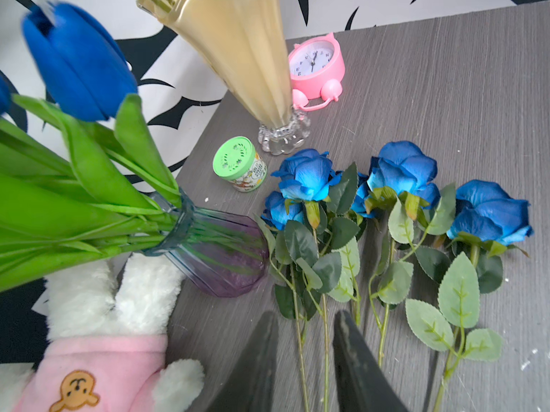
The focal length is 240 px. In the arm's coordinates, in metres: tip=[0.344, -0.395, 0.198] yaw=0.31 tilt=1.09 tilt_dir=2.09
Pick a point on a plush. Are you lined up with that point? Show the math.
Plush: pixel (99, 302)
Going straight down, the gripper lands at: (369, 343)
Error right in the image ~ -0.296 m
Error up in the image ~ 0.041 m
Image right, in the arm's axes = (cos(yaw), sin(yaw)) = (cos(0.31), sin(0.31)) = (0.952, 0.305)
Image up, in the arm's axes = (-sin(yaw), cos(yaw)) = (-0.305, 0.952)
Move = error right * image right + error up * image up = -0.296 * (0.952, 0.305) + 0.041 * (-0.305, 0.952) = (-0.294, -0.051) m
New position = tip + move = (0.344, -0.395) + (-0.294, -0.051) = (0.050, -0.446) m
Length of the move = sqrt((-0.294)**2 + (-0.051)**2) = 0.298 m
Lined up (within 0.02 m)? 0.298 >= 0.02, so no
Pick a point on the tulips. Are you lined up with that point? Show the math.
Tulips: pixel (78, 61)
Going straight down, the gripper lands at: (369, 343)
Error right in the image ~ -0.061 m
Error up in the image ~ 0.081 m
Image right, in the arm's axes = (cos(yaw), sin(yaw)) = (cos(0.31), sin(0.31)) = (0.952, 0.305)
Image up, in the arm's axes = (-sin(yaw), cos(yaw)) = (-0.305, 0.952)
Move = error right * image right + error up * image up = -0.061 * (0.952, 0.305) + 0.081 * (-0.305, 0.952) = (-0.083, 0.059) m
New position = tip + move = (0.344, -0.395) + (-0.083, 0.059) = (0.261, -0.336) m
Length of the move = sqrt((-0.083)**2 + 0.059**2) = 0.102 m
Lined up (within 0.02 m)? 0.102 >= 0.02, so no
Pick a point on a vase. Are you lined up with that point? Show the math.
Vase: pixel (240, 57)
Going straight down, the gripper lands at: (369, 343)
Error right in the image ~ -0.076 m
Error up in the image ~ 0.248 m
Image right, in the arm's axes = (cos(yaw), sin(yaw)) = (cos(0.31), sin(0.31)) = (0.952, 0.305)
Image up, in the arm's axes = (-sin(yaw), cos(yaw)) = (-0.305, 0.952)
Move = error right * image right + error up * image up = -0.076 * (0.952, 0.305) + 0.248 * (-0.305, 0.952) = (-0.148, 0.213) m
New position = tip + move = (0.344, -0.395) + (-0.148, 0.213) = (0.196, -0.182) m
Length of the move = sqrt((-0.148)**2 + 0.213**2) = 0.259 m
Lined up (within 0.02 m)? 0.259 >= 0.02, so no
